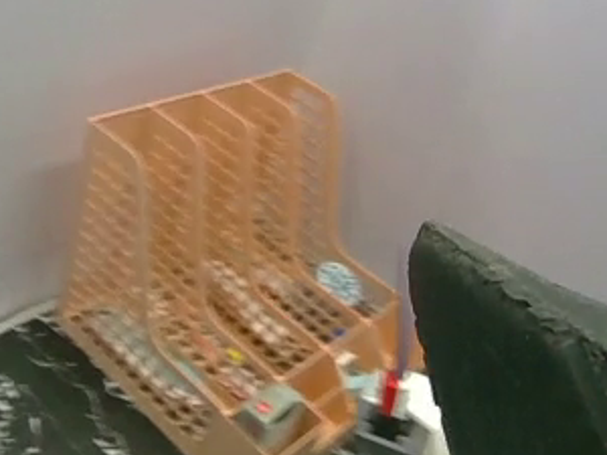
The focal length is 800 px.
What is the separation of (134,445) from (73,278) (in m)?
0.20

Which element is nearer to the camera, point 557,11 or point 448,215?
point 557,11

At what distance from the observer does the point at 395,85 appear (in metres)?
1.07

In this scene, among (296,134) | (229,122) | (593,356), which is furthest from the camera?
(296,134)

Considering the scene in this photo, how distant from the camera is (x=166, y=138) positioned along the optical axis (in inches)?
33.83

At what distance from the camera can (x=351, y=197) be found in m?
1.16

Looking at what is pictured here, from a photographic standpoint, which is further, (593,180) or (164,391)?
(593,180)

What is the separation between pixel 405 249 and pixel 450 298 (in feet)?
3.30

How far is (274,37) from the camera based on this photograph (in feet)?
3.42

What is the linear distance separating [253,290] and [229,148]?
172 mm

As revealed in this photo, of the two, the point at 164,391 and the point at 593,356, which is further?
the point at 164,391

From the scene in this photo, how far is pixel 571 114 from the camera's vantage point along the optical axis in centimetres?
95.1

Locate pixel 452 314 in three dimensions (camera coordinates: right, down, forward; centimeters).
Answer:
(2.3, 1.3, 13.1)

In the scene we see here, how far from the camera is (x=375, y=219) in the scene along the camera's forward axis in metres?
1.15

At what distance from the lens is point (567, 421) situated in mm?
96

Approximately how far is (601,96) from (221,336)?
1.634ft

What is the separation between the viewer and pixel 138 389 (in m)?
0.84

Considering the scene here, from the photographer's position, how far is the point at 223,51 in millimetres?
967

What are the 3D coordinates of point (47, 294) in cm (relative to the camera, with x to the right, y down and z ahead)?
(-29.9, 7.9, 91.3)

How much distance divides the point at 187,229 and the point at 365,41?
371 millimetres

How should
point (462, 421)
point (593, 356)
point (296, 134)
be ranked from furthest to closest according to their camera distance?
point (296, 134), point (462, 421), point (593, 356)

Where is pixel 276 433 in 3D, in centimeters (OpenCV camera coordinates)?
(-2.8, 19.1, 77.4)

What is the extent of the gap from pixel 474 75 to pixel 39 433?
0.65m
